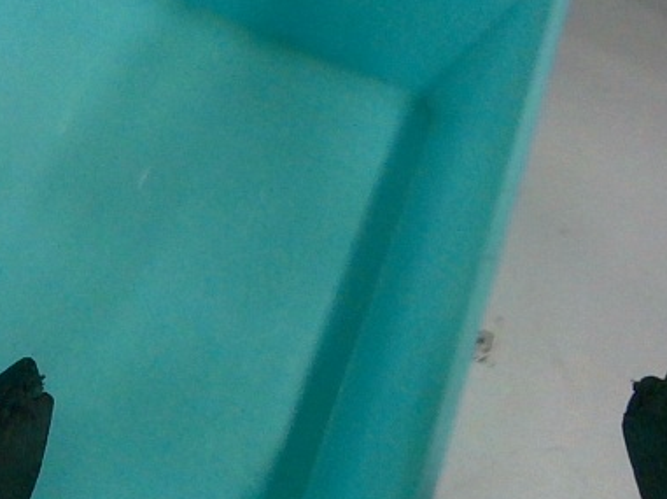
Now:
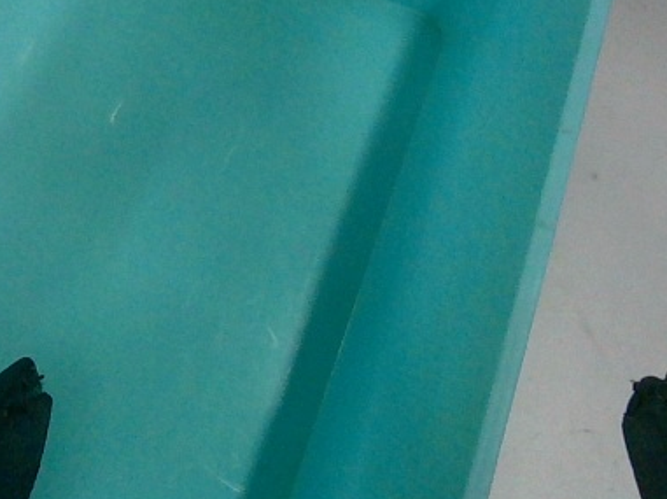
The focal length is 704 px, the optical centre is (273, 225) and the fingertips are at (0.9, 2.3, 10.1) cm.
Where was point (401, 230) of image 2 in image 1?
[397, 271]
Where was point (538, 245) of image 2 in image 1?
[486, 273]
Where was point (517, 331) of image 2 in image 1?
[467, 339]
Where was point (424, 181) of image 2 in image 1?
[415, 232]
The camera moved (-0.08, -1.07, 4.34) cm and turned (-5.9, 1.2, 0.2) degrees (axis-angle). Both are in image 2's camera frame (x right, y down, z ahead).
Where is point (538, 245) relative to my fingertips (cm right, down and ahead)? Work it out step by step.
Match in image 1: (486, 273)
Lens distortion: small
Without the rotation = (486, 273) rotated by (5.9, -1.2, -0.2) degrees = (470, 200)
Shift in x = 470 - 538 = -68 px
Pixels from centre = 470 - 273 = 197 px
Depth = (focal length × move right - pixels from centre × move ahead) / shift = (704 × (-0.08) - 197 × 4.34) / (-68) = (-56.32 - 854.98) / (-68) = -911.3 / (-68) = 13.4 cm
Right of the camera = (x - centre x) × depth / focal length = (538 - 273) × 13.4 / 704 = 5.0 cm
Down from the camera = (y - centre y) × depth / focal length = (245 - 225) × 13.4 / 704 = 0.4 cm
Offset = (right, down, depth) - fingertips = (5.0, 0.4, 13.4) - (0.9, 2.3, 10.1) = (4.1, -1.9, 3.3) cm
Between the fingers? no
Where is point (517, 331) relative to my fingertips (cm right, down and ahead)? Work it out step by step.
Match in image 1: (467, 339)
Lens distortion: small
Without the rotation = (467, 339) rotated by (5.9, -1.2, -0.2) degrees = (449, 265)
Shift in x = 449 - 517 = -68 px
Pixels from centre = 449 - 273 = 176 px
Depth = (focal length × move right - pixels from centre × move ahead) / shift = (704 × (-0.08) - 176 × 4.34) / (-68) = (-56.32 - 763.84) / (-68) = -820.16 / (-68) = 12.1 cm
Right of the camera = (x - centre x) × depth / focal length = (517 - 273) × 12.1 / 704 = 4.2 cm
Down from the camera = (y - centre y) × depth / focal length = (331 - 225) × 12.1 / 704 = 1.8 cm
Offset = (right, down, depth) - fingertips = (4.2, 1.8, 12.1) - (0.9, 2.3, 10.1) = (3.3, -0.5, 2.0) cm
Between the fingers? no
